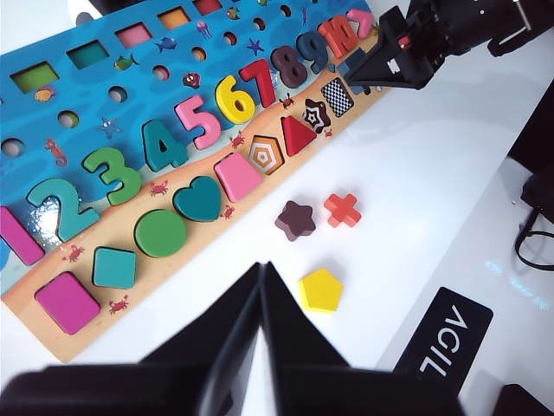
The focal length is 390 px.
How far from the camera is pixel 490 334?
0.441m

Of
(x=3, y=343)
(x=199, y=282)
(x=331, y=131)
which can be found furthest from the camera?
(x=331, y=131)

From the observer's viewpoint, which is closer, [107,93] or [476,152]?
[107,93]

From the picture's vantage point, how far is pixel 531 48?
695mm

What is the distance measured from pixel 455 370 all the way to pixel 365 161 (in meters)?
0.238

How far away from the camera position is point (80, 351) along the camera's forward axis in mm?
277

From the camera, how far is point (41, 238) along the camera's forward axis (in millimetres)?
277

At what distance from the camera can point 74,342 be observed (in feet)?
0.909

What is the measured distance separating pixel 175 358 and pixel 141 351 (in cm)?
24.9

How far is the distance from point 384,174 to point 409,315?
0.155 m

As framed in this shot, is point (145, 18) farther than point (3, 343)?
Yes

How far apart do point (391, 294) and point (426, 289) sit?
0.078 m

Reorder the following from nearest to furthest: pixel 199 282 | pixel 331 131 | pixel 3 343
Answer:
1. pixel 3 343
2. pixel 199 282
3. pixel 331 131

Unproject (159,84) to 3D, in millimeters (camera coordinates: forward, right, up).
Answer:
(337, -107, 107)

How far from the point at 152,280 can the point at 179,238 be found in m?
0.038

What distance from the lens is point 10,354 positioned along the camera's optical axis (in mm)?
261

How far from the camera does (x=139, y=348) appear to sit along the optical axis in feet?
0.950

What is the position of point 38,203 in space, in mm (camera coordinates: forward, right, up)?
(279, -174, 4)

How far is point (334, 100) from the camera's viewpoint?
1.458 ft

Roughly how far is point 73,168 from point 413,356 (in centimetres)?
35.2

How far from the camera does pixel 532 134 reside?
61.1 cm

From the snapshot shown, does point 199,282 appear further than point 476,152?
No

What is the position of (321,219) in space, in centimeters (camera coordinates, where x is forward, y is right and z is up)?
(39.1, 3.7, -1.1)
